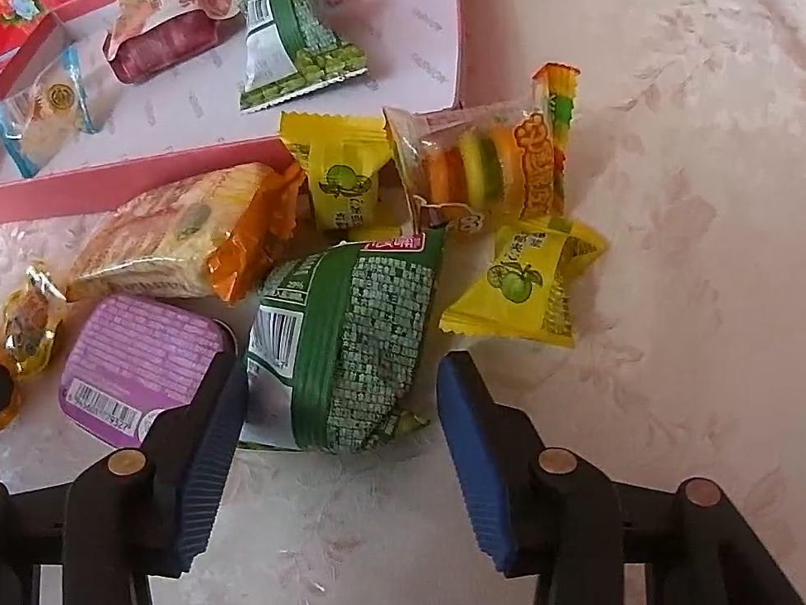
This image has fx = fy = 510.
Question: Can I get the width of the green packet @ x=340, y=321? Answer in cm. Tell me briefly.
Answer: To fit around the green packet @ x=340, y=321, the fingers should spread 4.0 cm.

